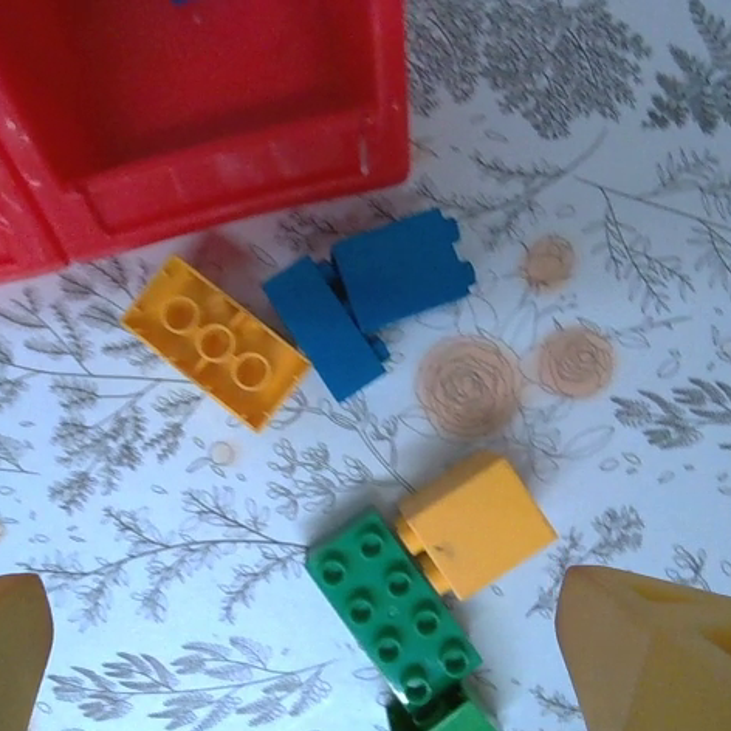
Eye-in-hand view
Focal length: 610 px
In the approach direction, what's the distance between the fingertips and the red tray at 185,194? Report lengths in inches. Looks like 5.3 in.
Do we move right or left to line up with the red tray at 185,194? Left, no doubt.
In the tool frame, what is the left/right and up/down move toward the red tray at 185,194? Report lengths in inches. Go 1.5 in left and 1.6 in up.
